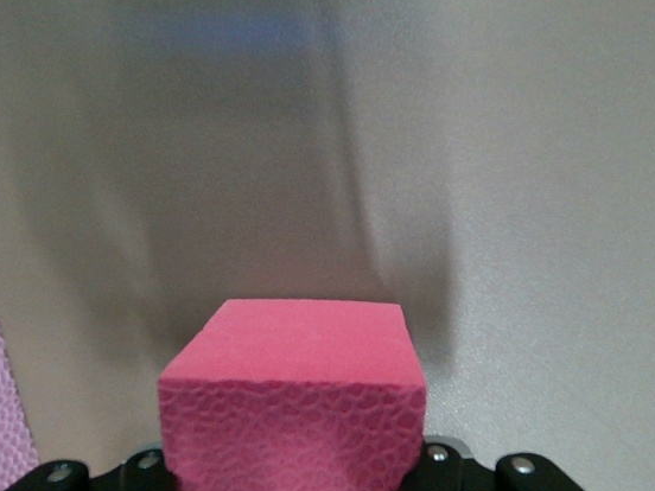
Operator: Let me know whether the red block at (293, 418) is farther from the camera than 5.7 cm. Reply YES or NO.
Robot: YES
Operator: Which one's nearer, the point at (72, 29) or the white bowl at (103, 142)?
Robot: not found
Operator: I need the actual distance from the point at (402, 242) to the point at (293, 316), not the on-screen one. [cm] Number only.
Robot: 4.5
